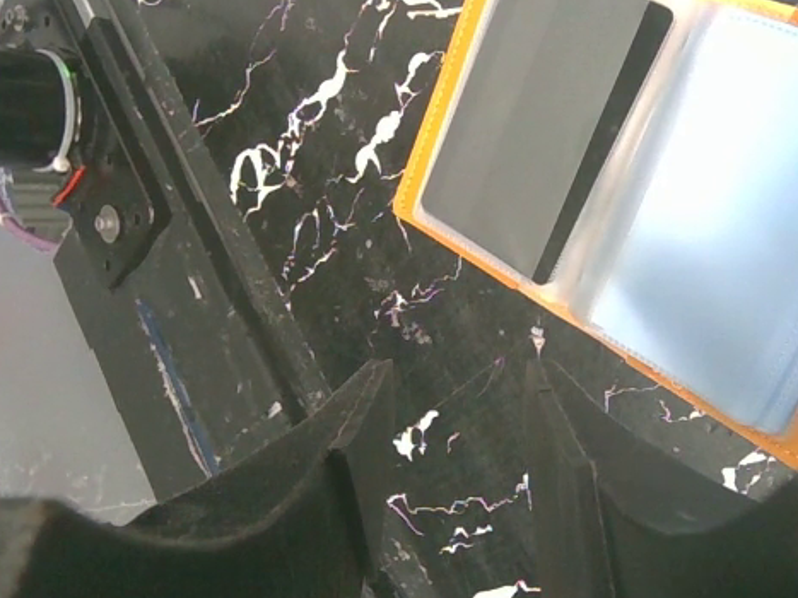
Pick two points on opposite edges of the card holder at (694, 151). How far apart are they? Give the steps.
Physical size: about 10.1 cm
Opposite edges: (663, 384), (781, 6)
Size in pixels = sqrt((781 - 663)^2 + (384 - 6)^2) = 396 px
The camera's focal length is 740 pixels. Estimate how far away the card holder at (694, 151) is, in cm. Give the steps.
Depth = focal length * physical size / size in pixels = 740 * 10.1 / 396 = 18.9 cm
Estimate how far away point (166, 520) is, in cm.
6.6
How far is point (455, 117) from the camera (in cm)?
23.5
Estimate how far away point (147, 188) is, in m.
0.365
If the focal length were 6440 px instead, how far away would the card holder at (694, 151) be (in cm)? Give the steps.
Depth = focal length * physical size / size in pixels = 6440 * 10.1 / 396 = 164.3 cm
